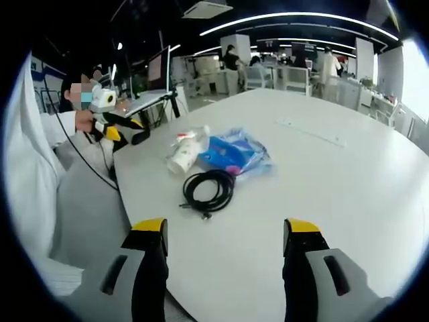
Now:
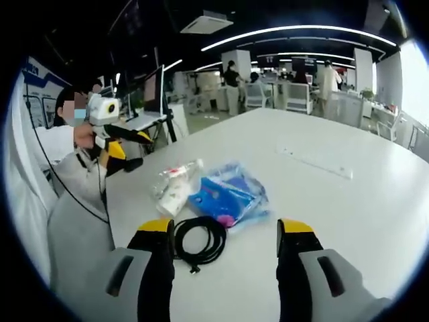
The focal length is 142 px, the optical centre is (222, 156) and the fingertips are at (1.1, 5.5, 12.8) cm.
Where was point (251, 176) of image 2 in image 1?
[253, 140]
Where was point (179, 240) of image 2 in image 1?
[190, 192]
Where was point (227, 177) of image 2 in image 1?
[232, 140]
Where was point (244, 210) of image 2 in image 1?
[249, 160]
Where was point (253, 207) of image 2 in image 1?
[256, 160]
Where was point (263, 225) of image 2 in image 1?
[266, 176]
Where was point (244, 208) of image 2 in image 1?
[249, 159]
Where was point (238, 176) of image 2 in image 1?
[242, 139]
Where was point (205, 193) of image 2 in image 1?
[213, 151]
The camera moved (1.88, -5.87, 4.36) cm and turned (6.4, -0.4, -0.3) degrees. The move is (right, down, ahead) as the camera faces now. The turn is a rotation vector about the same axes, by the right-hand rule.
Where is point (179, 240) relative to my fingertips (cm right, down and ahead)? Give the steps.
In image 1: (190, 192)
Lens distortion: too large to triangulate
Estimated depth ≈ 23.5 cm
Right of the camera ≈ -8.5 cm
Down from the camera ≈ 16.5 cm
From the fingertips = (right, down, depth) - fingertips = (-8.5, 16.5, 23.5) - (1.1, 5.5, 12.8) = (-9.6, 11.0, 10.7) cm
Would the fingertips close on that exact spot? no
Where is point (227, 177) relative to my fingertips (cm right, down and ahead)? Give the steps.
In image 1: (232, 140)
Lens distortion: small
With the camera's turn undone = (232, 140) rotated by (-6.4, 0.4, 0.3) degrees = (233, 156)
Shift in y = 156 - 177 = -21 px
Pixels from centre = 156 - 156 = 0 px
Depth = (focal length * move down - pixels from centre * move ahead) / shift = (142 * (-5.87) - 0 * 4.36) / (-21) = (-833.54 - 0) / (-21) = -833.54 / (-21) = 39.7 cm
Right of the camera = (x - centre x) * depth / focal length = (227 - 222) * 39.7 / 142 = 1.4 cm
Down from the camera = (y - centre y) * depth / focal length = (177 - 156) * 39.7 / 142 = 5.9 cm
From the fingertips = (right, down, depth) - fingertips = (1.4, 5.9, 39.7) - (1.1, 5.5, 12.8) = (0.3, 0.4, 26.9) cm
Would the fingertips close on that exact spot? no
